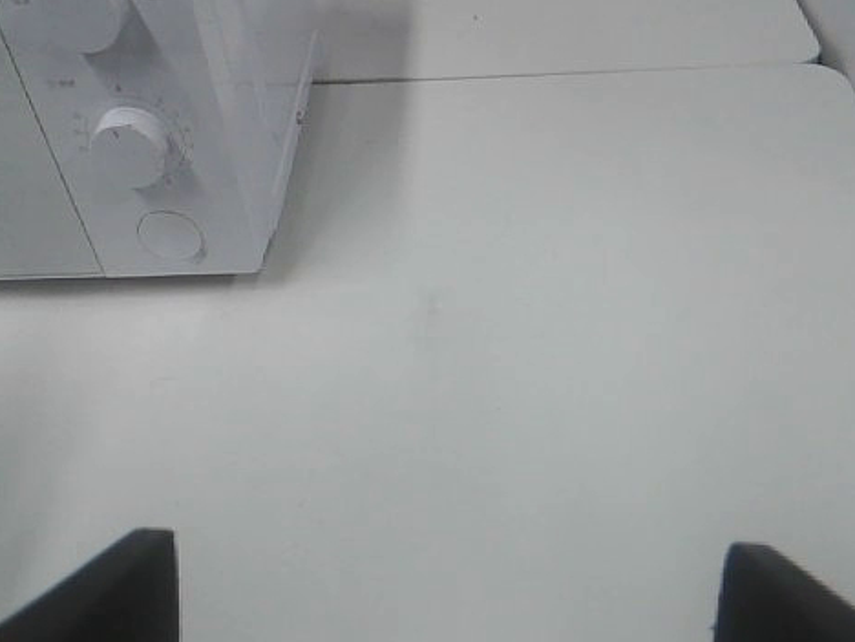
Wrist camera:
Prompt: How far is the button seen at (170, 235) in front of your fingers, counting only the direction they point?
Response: 40.1 centimeters

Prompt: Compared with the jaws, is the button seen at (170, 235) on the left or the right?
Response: left

